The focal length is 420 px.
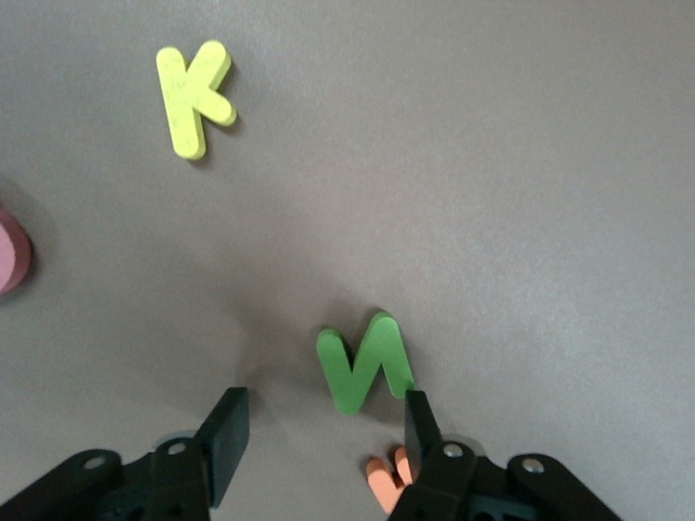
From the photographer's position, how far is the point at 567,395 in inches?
6.40

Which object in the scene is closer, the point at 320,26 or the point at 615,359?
the point at 320,26

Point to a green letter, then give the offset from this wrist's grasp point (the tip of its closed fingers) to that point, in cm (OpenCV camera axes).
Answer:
(365, 364), offset (1.5, -2.7, -1.6)

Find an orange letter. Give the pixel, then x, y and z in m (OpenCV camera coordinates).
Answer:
(386,482), at (0.013, 0.081, 0.156)

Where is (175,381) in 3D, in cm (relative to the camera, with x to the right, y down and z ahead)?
(-6.4, 4.3, 15.4)

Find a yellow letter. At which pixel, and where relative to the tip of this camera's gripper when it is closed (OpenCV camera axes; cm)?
[193, 99], offset (-3.9, -11.4, -3.2)

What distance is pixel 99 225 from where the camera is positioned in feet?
0.472

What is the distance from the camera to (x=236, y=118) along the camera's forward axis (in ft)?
0.462

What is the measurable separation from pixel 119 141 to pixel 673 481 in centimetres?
24.8

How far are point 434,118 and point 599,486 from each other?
0.524 ft

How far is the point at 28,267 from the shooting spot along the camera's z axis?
0.474 feet

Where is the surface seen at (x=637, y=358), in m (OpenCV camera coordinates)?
(0.111, 0.036, 0.162)

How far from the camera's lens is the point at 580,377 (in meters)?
0.162

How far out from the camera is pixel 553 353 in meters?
0.160

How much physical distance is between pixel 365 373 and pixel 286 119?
9.2 centimetres

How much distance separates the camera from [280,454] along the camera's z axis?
6.29 inches

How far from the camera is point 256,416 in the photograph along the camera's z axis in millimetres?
157

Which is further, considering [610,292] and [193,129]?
[610,292]

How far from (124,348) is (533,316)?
15.1 cm
